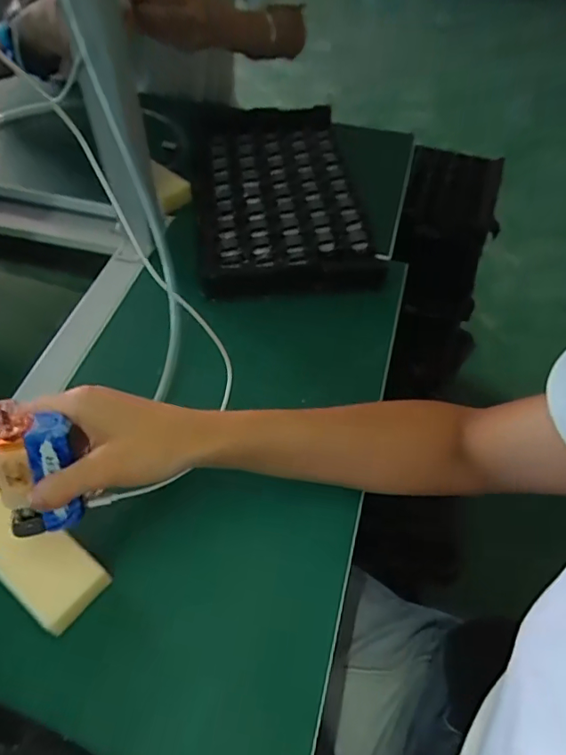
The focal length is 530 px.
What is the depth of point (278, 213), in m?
0.67
